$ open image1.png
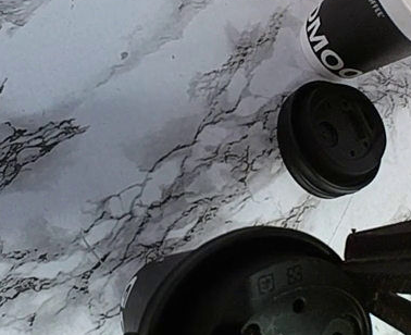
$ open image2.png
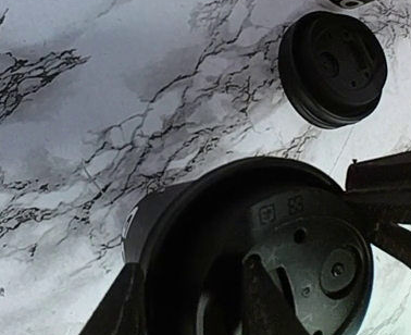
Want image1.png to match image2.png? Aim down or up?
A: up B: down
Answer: B: down
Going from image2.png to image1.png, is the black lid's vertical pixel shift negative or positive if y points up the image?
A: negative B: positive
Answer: A: negative
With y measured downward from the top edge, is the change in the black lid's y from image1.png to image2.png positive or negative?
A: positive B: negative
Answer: B: negative
